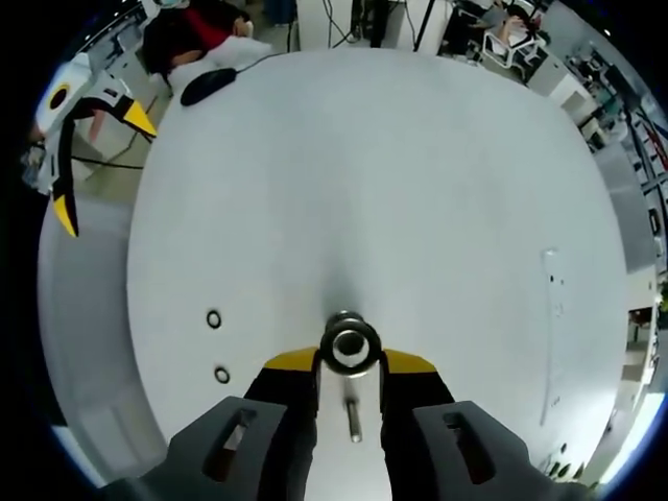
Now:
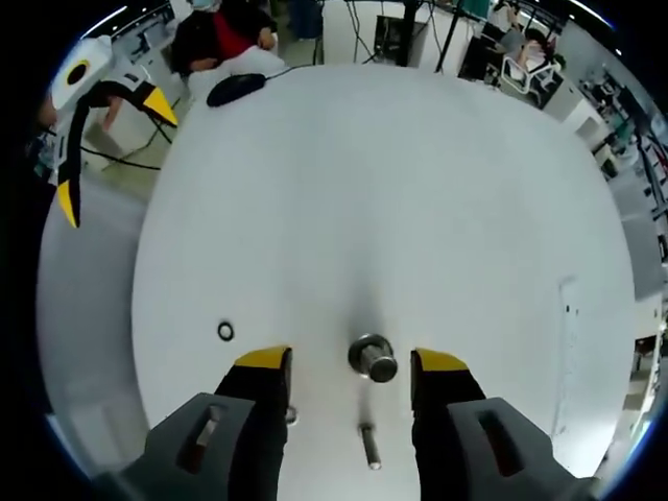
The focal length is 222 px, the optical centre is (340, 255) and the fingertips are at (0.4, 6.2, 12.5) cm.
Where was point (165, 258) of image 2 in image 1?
[155, 256]
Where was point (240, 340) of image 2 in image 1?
[228, 329]
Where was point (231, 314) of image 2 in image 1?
[219, 304]
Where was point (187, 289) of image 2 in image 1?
[177, 283]
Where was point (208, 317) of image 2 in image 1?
[197, 308]
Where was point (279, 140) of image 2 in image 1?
[251, 132]
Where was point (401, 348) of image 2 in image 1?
[381, 327]
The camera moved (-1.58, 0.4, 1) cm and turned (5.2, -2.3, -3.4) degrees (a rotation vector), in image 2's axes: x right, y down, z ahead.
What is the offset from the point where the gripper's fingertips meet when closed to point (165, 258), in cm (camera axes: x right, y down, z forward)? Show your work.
Match in image 1: (155, 256)
Lens distortion: too large to triangulate
Depth ≈ 20.1 cm
Right of the camera ≈ -20.6 cm
Down from the camera ≈ 0.3 cm
Offset = (right, down, depth) − fingertips = (-20.6, 0.3, 20.1) − (0.4, 6.2, 12.5) = (-21.0, -5.9, 7.6) cm
Would closing now pinch that exact spot? no
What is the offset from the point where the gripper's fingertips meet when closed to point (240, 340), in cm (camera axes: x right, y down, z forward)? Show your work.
Match in image 1: (228, 329)
Lens distortion: too large to triangulate
Depth ≈ 17.9 cm
Right of the camera ≈ -9.3 cm
Down from the camera ≈ 7.9 cm
Offset = (right, down, depth) − fingertips = (-9.3, 7.9, 17.9) − (0.4, 6.2, 12.5) = (-9.7, 1.7, 5.4) cm
Would closing now pinch that exact spot? no
